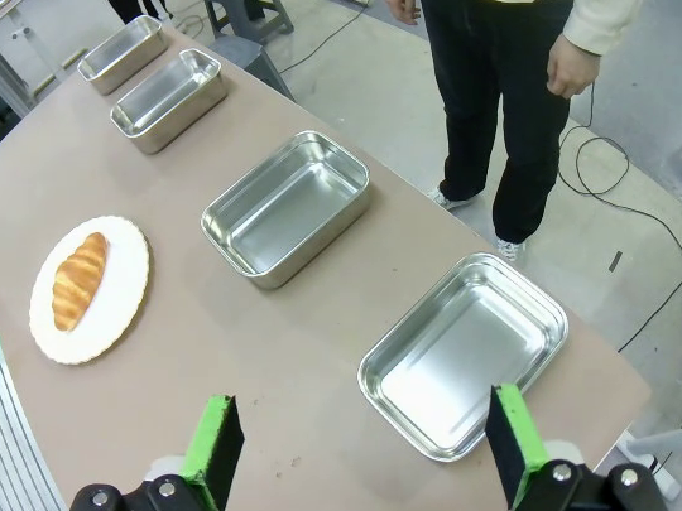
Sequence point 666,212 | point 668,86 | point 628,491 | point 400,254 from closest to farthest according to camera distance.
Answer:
1. point 628,491
2. point 400,254
3. point 666,212
4. point 668,86

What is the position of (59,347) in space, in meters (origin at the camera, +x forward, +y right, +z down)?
(0.528, -0.382, 0.121)

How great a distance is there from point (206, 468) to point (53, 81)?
3.31 m

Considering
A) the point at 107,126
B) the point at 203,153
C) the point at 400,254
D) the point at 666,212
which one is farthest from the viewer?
the point at 666,212

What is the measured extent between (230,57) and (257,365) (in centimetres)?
134.3

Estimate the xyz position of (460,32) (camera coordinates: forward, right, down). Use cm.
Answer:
(83.4, 24.2, -45.9)

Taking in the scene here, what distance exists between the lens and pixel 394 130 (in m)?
1.78

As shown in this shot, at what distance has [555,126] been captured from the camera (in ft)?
3.03

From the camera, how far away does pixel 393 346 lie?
426 millimetres

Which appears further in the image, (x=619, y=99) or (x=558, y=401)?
(x=619, y=99)

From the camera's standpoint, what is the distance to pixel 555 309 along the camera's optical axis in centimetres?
39.6

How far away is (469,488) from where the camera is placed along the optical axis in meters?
0.38

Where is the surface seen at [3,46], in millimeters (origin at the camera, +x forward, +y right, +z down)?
(2390, -2431, -1554)

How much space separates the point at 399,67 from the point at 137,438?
74.47 inches

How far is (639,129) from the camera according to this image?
1.56 m

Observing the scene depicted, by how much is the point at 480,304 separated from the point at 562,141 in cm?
143.4

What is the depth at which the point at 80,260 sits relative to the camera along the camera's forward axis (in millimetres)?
555

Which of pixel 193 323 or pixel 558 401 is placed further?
pixel 193 323

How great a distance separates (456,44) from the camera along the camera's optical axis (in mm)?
888

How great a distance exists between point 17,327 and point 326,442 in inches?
20.47

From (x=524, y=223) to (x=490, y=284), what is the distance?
935 millimetres

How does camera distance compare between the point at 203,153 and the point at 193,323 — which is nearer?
the point at 193,323

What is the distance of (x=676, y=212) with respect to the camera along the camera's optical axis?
1.37m
